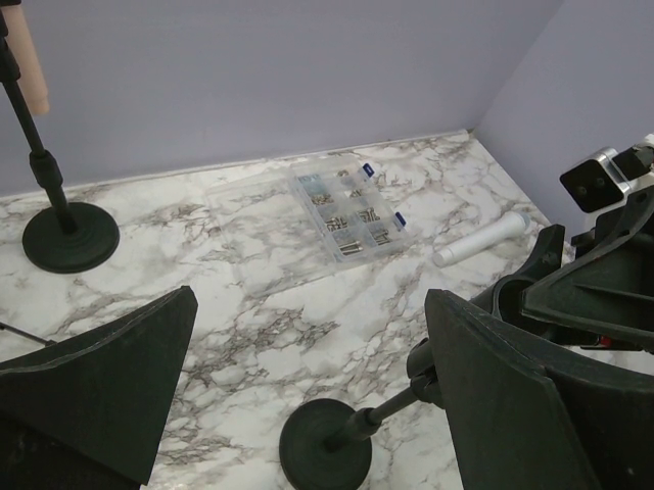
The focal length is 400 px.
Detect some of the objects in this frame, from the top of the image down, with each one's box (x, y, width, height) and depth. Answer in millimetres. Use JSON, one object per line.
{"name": "white cylindrical tube", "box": [2, 5, 47, 110], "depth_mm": 387}
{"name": "black microphone stand", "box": [0, 12, 120, 262], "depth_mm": 512}
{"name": "clear plastic organizer box", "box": [206, 156, 205, 141], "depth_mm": 635}
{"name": "white cylindrical tube", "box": [433, 211, 97, 56], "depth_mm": 735}

